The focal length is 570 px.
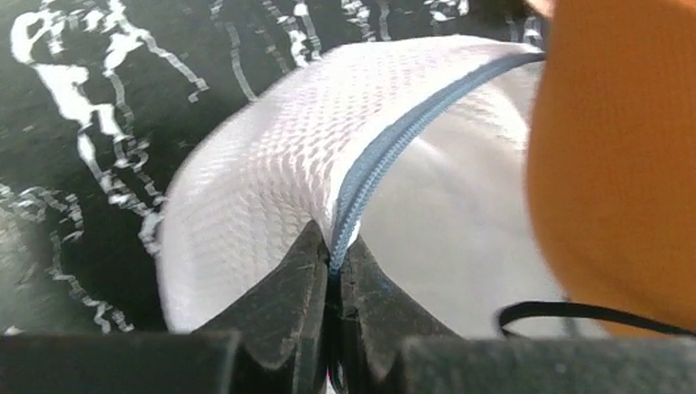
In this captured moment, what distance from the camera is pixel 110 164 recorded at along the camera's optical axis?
0.26m

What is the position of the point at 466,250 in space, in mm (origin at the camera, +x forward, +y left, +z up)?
(191, -40, -17)

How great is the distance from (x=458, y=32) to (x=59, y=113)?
307mm

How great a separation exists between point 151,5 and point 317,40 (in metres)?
0.11

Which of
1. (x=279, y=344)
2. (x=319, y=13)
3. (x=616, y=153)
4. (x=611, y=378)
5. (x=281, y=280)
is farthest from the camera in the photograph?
(x=319, y=13)

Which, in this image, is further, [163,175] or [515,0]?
[515,0]

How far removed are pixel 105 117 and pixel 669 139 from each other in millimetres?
224

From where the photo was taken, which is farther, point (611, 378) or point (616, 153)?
point (616, 153)

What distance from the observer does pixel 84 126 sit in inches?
9.80

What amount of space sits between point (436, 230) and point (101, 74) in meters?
0.17

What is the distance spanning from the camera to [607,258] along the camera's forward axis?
0.15 metres

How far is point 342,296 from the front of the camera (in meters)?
0.10

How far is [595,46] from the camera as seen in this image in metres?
0.13

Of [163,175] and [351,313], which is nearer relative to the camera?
[351,313]

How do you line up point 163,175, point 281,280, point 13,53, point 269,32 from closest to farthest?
point 281,280
point 13,53
point 163,175
point 269,32

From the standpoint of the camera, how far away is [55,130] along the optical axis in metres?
0.24

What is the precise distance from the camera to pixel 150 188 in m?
0.28

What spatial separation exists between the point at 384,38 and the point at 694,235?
0.28 meters

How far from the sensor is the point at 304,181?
129 millimetres

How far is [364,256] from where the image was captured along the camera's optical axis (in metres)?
0.12

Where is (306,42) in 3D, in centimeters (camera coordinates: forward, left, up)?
(33.3, 2.4, 9.2)

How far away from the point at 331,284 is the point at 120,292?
0.19 m

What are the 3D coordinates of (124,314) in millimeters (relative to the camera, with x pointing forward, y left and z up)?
(274, 108, -56)
